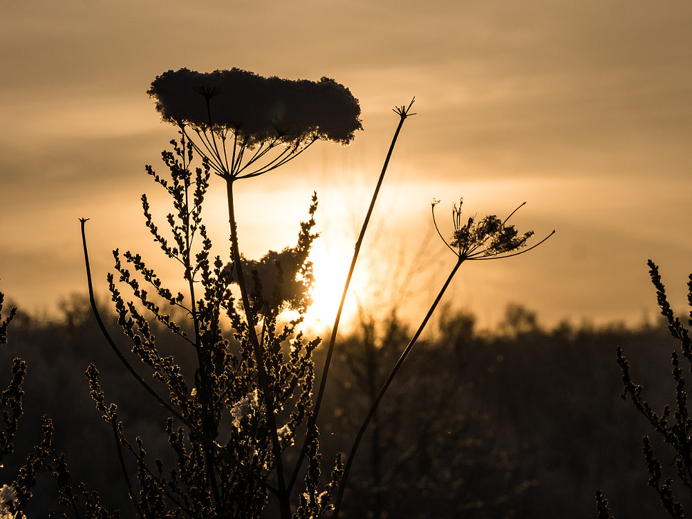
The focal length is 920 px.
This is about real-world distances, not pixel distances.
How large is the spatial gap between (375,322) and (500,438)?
1434cm

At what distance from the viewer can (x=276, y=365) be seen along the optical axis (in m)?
4.13

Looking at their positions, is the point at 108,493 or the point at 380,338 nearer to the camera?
the point at 380,338

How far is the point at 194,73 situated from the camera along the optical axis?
12.8 feet

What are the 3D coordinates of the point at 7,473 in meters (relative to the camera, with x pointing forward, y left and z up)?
(21.94, 7.88, -5.00)

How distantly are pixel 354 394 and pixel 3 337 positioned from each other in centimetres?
2298

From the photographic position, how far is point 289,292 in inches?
159

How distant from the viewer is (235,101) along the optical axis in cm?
383

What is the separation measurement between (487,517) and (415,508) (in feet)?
8.19

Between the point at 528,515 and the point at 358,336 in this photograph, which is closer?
the point at 358,336

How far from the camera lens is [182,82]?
12.9 ft

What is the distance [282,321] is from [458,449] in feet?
67.5

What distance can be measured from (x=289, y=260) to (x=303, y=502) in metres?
1.15

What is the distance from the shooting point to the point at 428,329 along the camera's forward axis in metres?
19.3

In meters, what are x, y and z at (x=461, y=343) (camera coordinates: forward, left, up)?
(18.65, -2.36, -1.71)

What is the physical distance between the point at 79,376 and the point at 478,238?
87.1ft

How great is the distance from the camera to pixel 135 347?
407 cm

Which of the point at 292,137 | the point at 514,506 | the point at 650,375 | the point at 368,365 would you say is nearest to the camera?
the point at 292,137

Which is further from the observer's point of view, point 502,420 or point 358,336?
point 502,420

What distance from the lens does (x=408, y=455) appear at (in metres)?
18.1

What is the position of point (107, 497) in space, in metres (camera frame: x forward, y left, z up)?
(23.73, 6.04, -6.05)

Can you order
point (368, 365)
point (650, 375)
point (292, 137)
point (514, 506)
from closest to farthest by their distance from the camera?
point (292, 137)
point (368, 365)
point (514, 506)
point (650, 375)

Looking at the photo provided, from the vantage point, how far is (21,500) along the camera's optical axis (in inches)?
173
